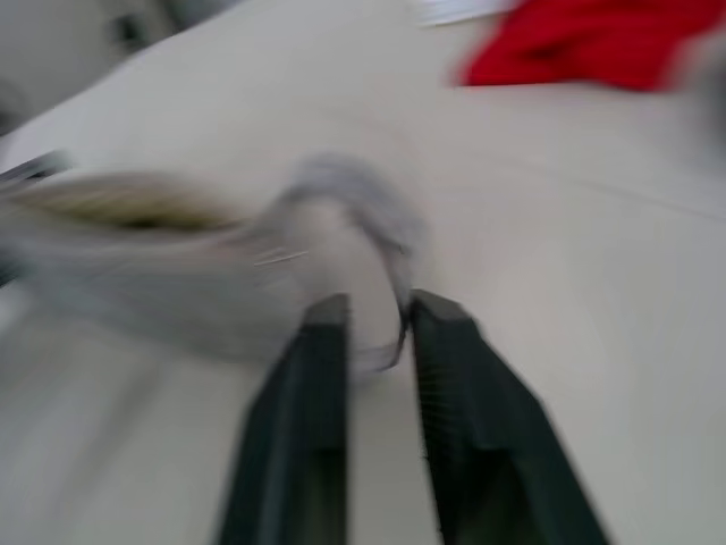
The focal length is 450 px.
range to the surface at (x=461, y=315) ... 8.1cm
the surface at (x=570, y=472) z distance from camera ... 6.1cm
the surface at (x=567, y=470) z distance from camera ... 6.1cm
range the surface at (x=589, y=501) to the surface at (x=570, y=472) ... 0.4cm
depth of the surface at (x=589, y=501) ... 5.9cm
